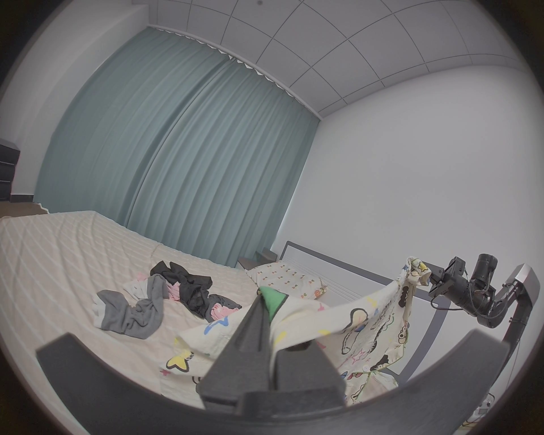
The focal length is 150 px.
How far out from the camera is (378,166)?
100.0 cm

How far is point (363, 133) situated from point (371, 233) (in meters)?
1.097

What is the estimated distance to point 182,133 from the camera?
129.1cm

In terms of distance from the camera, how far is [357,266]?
857 millimetres

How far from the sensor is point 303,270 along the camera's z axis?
123.4cm

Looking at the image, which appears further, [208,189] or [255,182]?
[255,182]

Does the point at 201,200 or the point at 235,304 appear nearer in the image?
the point at 235,304

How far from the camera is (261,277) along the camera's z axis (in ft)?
3.944

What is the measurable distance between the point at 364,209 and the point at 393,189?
25.8cm

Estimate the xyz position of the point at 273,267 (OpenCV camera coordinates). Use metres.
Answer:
(0.027, 0.474, 1.347)

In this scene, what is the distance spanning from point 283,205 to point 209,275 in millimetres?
1292

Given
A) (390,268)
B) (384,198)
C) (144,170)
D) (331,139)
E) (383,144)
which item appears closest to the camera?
(390,268)

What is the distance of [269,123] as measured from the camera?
5.715 ft

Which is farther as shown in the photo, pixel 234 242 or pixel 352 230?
pixel 234 242

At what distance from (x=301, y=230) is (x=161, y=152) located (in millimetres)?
1699

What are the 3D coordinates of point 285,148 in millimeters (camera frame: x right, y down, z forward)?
(194, -937, 1889)

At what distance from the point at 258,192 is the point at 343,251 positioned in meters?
1.181

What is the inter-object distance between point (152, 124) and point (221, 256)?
1.666 m

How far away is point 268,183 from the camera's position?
1.827m

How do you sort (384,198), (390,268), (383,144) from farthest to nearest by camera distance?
(383,144)
(384,198)
(390,268)

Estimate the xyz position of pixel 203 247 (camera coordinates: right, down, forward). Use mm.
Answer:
(-753, 329, 1522)

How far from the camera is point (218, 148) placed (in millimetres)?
1498

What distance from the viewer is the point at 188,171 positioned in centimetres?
138.3
